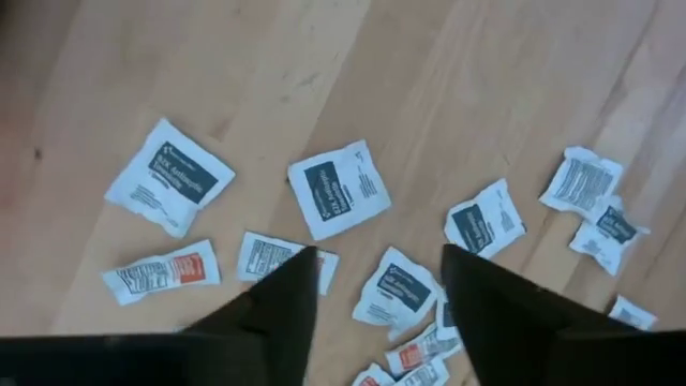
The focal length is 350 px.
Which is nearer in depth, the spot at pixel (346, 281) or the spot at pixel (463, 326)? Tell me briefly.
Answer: The spot at pixel (463, 326).
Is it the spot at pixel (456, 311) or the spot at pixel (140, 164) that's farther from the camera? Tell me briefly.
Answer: Probably the spot at pixel (140, 164).
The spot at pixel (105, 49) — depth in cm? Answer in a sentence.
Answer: It's about 18.8 centimeters away.
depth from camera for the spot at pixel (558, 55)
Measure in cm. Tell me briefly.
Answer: Roughly 24.2 centimeters.
